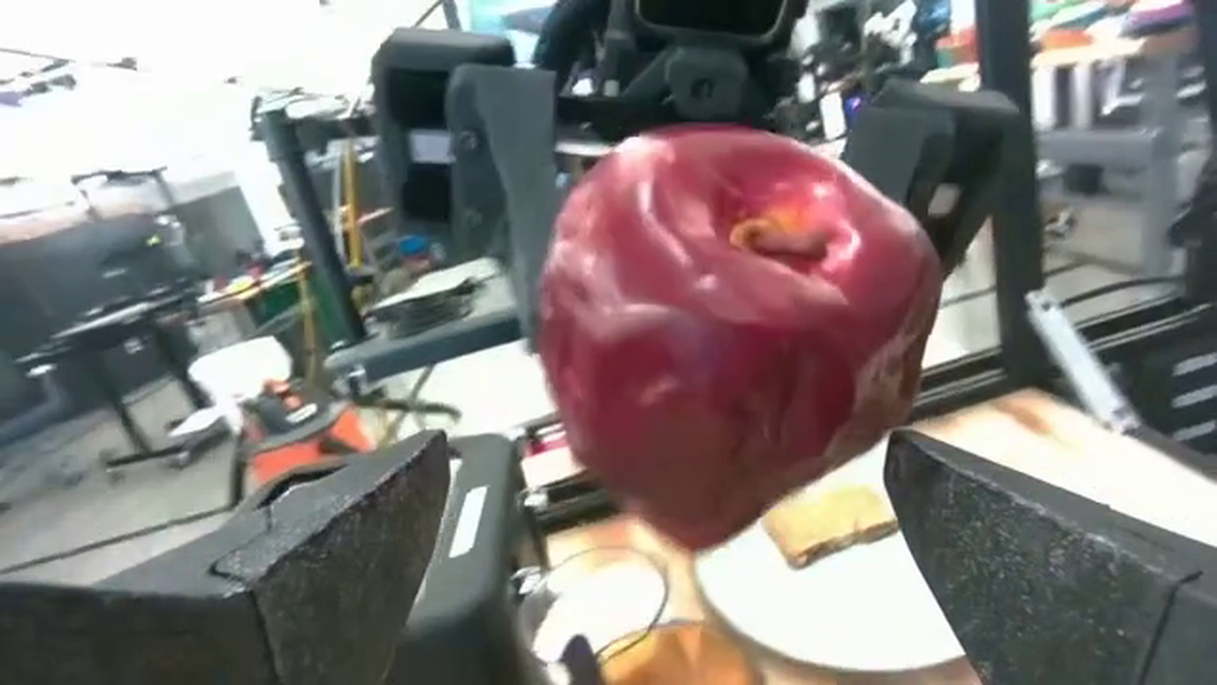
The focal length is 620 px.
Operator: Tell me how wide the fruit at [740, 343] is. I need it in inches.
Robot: 2.6
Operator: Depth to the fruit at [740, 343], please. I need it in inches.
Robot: 3.5
